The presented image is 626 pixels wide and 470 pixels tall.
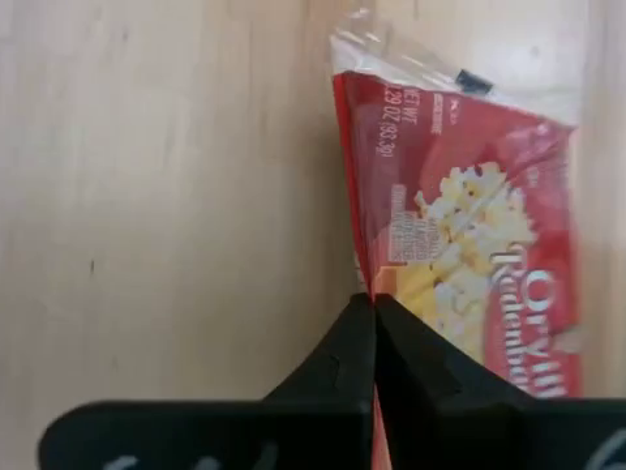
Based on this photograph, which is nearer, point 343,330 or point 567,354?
point 343,330

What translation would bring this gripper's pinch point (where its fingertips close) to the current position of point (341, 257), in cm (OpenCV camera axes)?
(-0.8, -1.2, 1.7)

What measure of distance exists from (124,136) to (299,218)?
0.159 ft

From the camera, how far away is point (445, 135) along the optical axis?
0.411 ft

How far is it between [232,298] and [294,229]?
0.03 m

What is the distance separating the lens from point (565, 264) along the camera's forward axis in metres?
0.15

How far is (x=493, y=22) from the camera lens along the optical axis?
154 mm

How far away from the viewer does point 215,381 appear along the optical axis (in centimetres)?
10.9

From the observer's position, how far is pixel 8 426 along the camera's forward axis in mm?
92

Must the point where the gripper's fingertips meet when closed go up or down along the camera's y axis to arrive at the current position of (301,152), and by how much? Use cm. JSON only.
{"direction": "up", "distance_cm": 4.3}

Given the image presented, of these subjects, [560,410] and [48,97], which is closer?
[560,410]

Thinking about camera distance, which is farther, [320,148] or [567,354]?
[567,354]

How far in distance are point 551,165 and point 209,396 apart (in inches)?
5.28

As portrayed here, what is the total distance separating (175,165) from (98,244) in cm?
2.6

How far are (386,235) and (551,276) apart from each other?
0.07 metres

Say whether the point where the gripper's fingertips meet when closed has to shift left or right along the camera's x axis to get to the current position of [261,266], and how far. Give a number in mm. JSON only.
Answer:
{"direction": "left", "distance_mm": 30}

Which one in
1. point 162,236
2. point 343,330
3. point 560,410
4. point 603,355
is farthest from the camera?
point 603,355

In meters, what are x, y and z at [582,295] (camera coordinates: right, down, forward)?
(0.114, 0.026, 0.171)

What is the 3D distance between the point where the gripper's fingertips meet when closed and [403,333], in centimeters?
2.9

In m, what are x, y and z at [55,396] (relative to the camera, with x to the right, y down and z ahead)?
(-0.057, 0.035, 0.095)

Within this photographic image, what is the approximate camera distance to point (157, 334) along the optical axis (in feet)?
0.34

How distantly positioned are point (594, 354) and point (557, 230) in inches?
2.67

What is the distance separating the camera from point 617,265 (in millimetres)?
182

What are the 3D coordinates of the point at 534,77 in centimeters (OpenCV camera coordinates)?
(8.8, -6.3, 16.3)

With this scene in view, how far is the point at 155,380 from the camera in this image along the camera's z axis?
104 mm

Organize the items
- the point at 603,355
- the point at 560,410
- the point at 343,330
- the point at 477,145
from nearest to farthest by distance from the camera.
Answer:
the point at 560,410
the point at 343,330
the point at 477,145
the point at 603,355

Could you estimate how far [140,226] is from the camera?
103mm
